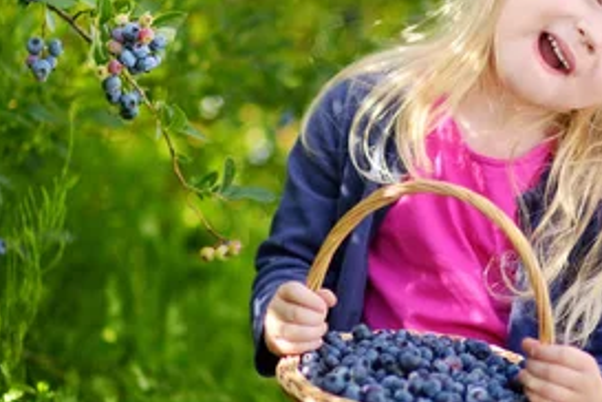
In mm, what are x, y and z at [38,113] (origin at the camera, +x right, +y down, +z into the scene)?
(-469, -156, 2769)

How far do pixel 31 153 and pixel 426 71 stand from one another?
0.85 m

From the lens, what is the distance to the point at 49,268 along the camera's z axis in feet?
9.57

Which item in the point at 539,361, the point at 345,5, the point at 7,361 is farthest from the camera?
the point at 345,5

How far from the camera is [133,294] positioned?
335 centimetres

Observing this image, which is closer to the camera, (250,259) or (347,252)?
(347,252)

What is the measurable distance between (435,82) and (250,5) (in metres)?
0.85

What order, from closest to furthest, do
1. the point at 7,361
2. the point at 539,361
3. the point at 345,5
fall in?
the point at 539,361 < the point at 7,361 < the point at 345,5

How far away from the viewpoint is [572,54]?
2.52 m

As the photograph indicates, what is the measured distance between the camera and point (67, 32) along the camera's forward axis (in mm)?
3143

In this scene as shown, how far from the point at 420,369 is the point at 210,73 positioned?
1.08 meters

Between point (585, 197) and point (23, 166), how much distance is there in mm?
1131

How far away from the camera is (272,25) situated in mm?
3414

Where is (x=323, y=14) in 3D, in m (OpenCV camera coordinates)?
(0.05, -0.45, 3.72)

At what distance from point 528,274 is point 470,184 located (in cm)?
20

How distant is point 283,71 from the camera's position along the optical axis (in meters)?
3.28

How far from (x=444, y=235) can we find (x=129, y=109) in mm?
644

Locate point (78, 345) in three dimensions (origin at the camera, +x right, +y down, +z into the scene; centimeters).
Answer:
(-46, 30, 320)

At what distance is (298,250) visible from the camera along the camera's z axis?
266 cm

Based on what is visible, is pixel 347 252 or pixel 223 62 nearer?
pixel 347 252

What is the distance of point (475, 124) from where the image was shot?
8.91ft

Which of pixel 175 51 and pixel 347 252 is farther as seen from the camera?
pixel 175 51

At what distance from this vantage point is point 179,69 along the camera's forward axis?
316cm
